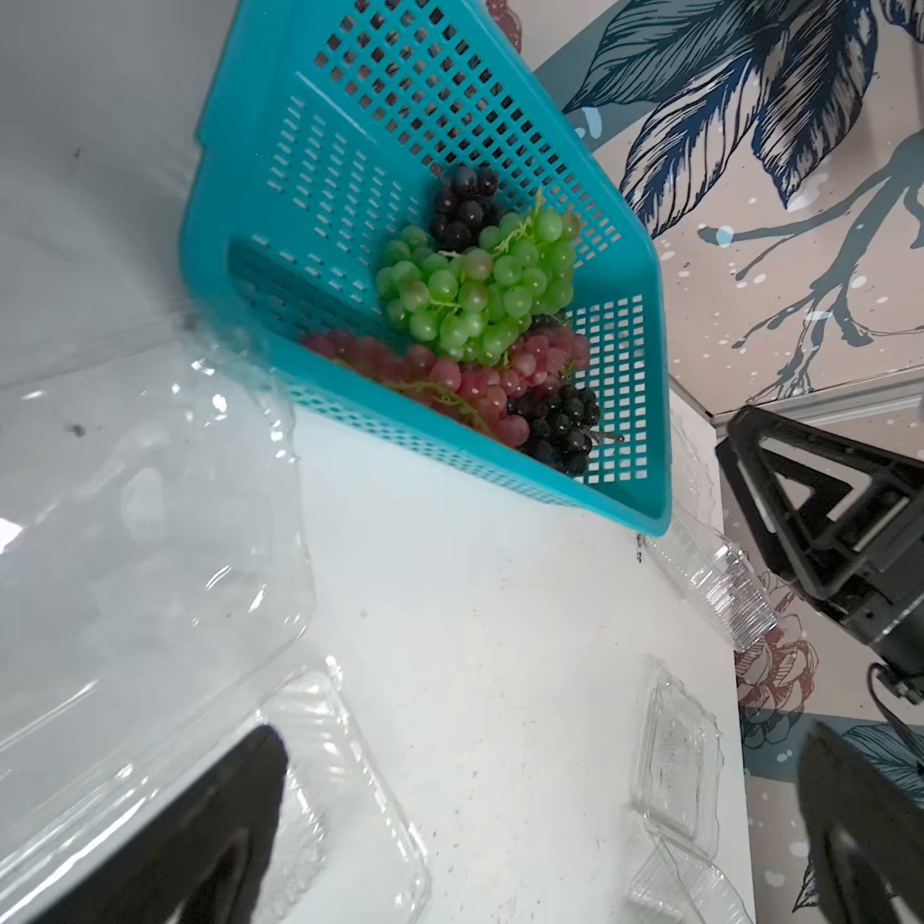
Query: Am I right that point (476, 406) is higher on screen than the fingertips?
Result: Yes.
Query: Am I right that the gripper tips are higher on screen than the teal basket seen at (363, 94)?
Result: No.
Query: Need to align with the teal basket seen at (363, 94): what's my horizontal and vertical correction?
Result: Just 11.2 cm to the left and 13.0 cm up.
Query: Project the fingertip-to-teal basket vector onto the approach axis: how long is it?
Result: Still 33.5 cm.
